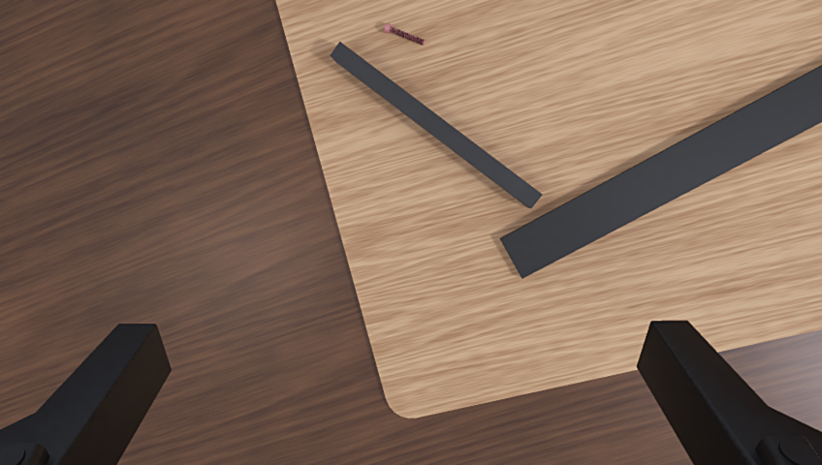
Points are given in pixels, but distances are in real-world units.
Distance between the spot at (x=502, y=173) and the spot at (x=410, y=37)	8.0cm
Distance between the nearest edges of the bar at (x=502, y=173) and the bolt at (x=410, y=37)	1.7cm
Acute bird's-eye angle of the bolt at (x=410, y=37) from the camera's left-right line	23°
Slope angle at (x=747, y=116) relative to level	0°
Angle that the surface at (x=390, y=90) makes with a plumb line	90°
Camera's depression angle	83°
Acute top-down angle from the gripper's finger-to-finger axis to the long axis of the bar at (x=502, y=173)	38°
